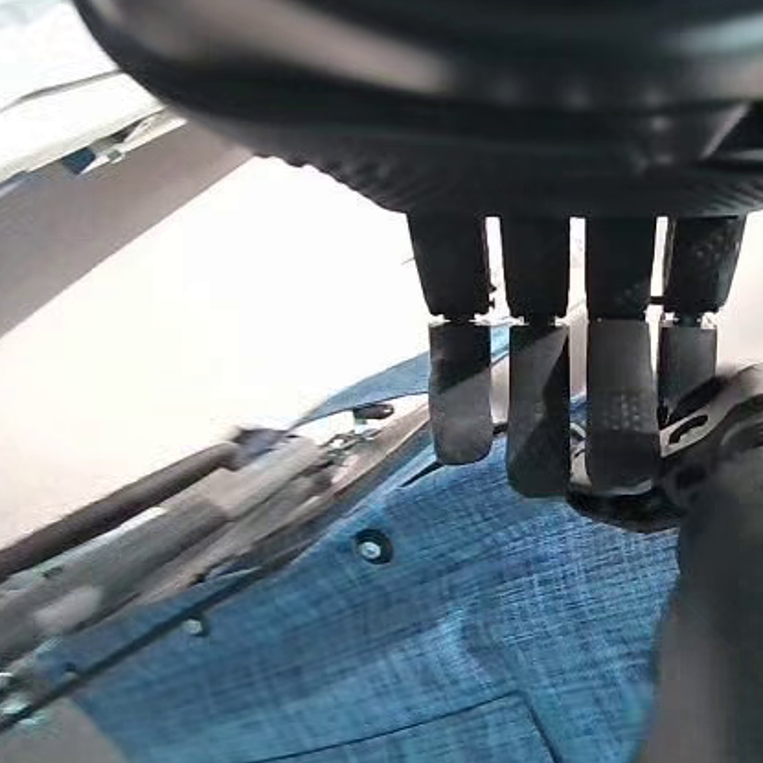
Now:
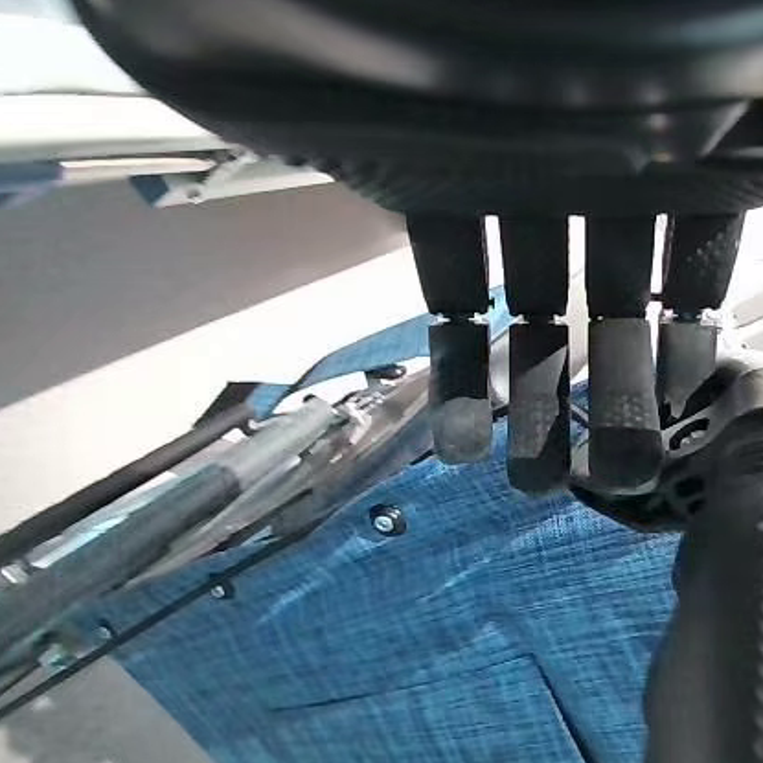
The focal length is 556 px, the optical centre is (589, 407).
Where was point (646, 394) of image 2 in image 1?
moved
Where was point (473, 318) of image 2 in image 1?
on the gripper
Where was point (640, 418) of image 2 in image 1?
moved
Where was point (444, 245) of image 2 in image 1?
on the gripper
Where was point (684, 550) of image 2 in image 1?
on the gripper
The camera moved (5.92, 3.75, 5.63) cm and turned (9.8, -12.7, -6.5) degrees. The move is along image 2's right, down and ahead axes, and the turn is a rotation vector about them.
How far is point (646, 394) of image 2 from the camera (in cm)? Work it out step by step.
Same point in image 1: it moved, so can't triangulate
Depth by eye ≈ 11.8 cm
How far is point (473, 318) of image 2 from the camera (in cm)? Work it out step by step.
Same point in image 1: it moves with the camera, so can't triangulate
Depth by eye ≈ 13.3 cm
